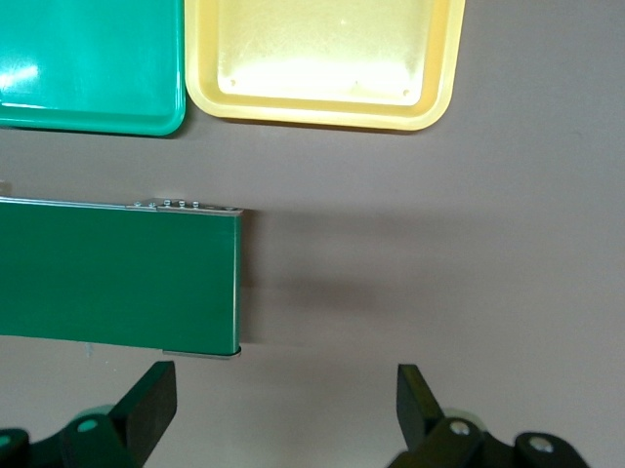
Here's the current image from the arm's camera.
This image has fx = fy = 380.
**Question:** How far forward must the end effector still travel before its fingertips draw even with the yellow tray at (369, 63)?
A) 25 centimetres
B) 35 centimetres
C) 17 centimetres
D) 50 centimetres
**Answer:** A

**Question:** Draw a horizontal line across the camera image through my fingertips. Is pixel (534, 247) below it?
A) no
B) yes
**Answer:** A

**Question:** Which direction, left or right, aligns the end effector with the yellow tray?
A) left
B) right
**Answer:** B

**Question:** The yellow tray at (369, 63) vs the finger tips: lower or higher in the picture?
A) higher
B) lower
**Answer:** A

